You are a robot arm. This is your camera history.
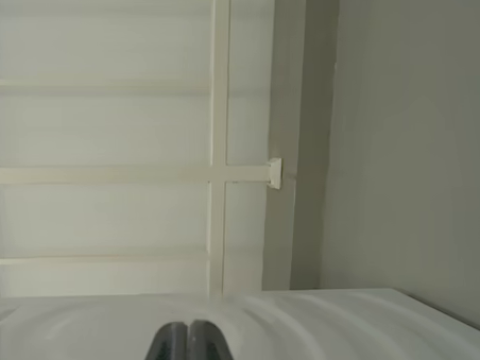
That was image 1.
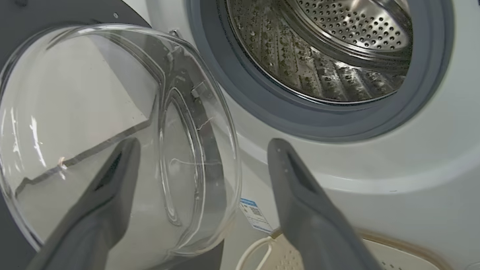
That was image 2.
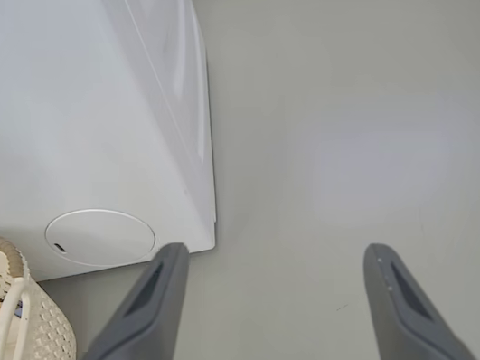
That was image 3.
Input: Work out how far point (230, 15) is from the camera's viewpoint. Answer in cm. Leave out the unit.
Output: 82.8
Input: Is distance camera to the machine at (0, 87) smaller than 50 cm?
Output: Yes
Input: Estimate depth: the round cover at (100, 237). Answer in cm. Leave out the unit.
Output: 44.9
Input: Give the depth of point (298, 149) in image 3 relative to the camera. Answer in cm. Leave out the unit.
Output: 58.5
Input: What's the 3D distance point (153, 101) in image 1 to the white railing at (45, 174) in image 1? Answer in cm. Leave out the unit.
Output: 28.3
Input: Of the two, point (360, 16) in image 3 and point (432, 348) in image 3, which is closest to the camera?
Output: point (432, 348) in image 3
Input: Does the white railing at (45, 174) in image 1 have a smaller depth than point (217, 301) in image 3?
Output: No
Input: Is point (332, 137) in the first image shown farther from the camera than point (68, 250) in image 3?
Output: Yes
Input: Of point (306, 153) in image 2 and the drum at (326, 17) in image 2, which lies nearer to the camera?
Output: point (306, 153) in image 2
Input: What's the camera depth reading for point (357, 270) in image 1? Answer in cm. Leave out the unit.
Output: 106.2
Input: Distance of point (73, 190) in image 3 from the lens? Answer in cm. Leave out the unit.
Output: 39.3
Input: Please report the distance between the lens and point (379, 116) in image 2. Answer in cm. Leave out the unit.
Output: 39.9
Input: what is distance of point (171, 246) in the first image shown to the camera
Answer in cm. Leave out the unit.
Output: 119.9
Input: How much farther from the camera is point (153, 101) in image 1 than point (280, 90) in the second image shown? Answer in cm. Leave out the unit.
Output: 64.1
